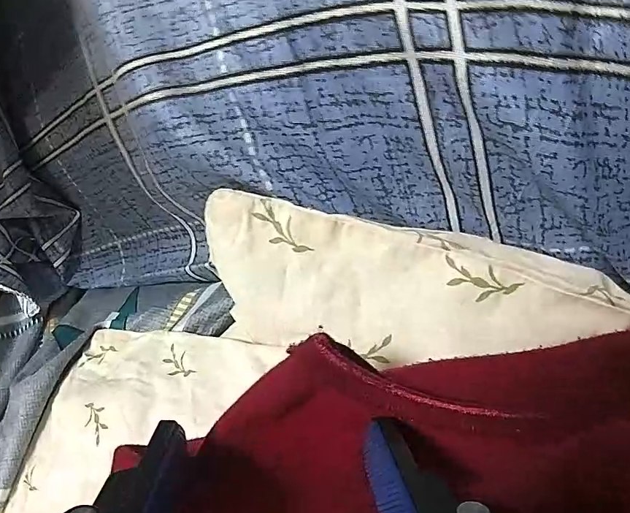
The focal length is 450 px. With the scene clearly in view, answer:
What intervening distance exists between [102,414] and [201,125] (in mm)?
125

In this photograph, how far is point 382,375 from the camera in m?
0.125

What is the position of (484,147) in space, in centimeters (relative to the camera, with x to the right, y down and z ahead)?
(5.2, -3.4, 12.7)

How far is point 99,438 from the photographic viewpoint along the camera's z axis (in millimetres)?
154

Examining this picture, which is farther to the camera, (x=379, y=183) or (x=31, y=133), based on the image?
(x=31, y=133)

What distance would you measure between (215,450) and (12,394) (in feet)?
0.477

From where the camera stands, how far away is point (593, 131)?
0.352 ft

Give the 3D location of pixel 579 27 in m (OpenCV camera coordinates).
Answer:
(0.072, -0.063, 0.094)

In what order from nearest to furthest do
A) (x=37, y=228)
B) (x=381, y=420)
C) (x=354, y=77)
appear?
(x=381, y=420), (x=354, y=77), (x=37, y=228)

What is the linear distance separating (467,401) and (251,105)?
0.120 metres

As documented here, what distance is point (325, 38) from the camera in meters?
0.131

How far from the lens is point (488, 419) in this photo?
0.337ft

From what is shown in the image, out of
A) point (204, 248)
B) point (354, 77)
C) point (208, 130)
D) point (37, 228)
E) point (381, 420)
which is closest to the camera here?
point (381, 420)

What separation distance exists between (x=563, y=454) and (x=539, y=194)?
76 mm

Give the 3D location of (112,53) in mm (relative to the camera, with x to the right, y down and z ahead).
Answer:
(-86, -93, 171)

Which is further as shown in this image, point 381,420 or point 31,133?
point 31,133

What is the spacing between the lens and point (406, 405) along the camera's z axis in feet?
0.372

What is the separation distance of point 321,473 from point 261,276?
0.250ft

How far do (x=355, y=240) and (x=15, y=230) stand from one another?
230 mm

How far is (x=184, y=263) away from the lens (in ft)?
0.719

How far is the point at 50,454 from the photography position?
0.161 meters

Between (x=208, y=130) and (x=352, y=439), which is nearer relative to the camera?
(x=352, y=439)

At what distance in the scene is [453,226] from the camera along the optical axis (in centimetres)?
14.8
